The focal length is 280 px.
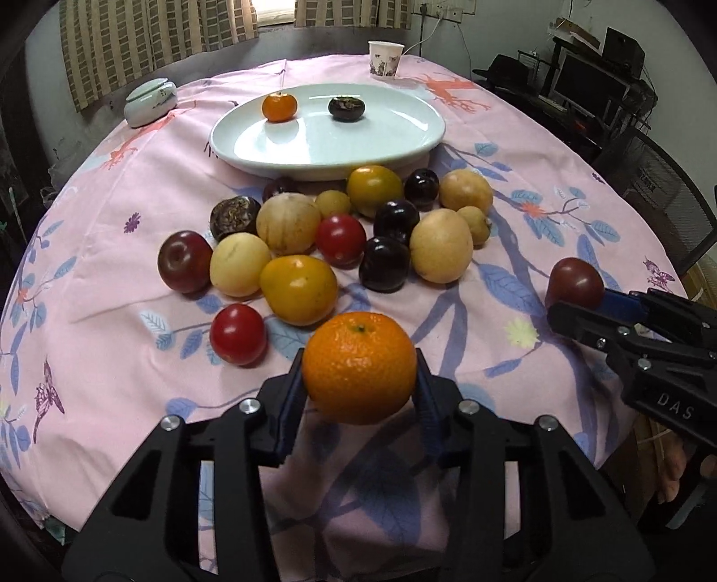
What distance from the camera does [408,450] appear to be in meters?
0.098

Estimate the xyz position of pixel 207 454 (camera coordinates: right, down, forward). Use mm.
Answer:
(-45, 50, 61)

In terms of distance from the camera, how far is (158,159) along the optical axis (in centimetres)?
27.0

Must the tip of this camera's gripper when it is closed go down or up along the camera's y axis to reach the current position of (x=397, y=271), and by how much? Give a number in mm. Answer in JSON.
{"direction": "up", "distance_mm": 42}

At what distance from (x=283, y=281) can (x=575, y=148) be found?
109.3cm

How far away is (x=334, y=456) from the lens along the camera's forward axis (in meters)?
0.099

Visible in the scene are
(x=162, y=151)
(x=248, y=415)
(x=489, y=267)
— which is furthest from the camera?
(x=162, y=151)

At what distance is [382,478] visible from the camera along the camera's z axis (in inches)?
3.63

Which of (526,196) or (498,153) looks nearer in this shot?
(526,196)

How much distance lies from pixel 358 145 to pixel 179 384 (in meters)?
0.261

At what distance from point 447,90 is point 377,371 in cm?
51.9

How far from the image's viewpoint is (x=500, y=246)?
190 mm

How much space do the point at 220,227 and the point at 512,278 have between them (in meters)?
0.207

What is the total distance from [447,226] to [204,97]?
23.12 inches

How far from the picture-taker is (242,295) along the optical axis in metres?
0.150

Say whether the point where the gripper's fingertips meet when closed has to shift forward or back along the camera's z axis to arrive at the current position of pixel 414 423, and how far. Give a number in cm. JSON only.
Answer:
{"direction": "back", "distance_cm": 2.4}

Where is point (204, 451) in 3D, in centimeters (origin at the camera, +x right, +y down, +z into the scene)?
(-4.5, 4.9, 6.1)

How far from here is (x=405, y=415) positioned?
109 mm

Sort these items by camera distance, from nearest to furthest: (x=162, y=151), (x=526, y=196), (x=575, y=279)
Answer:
(x=575, y=279) < (x=526, y=196) < (x=162, y=151)

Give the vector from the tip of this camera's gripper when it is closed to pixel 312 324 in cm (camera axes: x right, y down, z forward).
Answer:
(-2.5, -1.3, 1.7)

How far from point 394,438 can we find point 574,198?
310 mm

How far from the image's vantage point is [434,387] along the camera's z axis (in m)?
0.089

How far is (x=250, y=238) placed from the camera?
14.5cm

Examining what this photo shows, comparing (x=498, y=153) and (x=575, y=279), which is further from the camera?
(x=498, y=153)

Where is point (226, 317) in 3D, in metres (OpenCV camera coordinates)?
(-0.065, 0.017, 0.126)

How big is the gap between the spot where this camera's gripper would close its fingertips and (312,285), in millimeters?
41

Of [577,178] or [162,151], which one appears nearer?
[577,178]
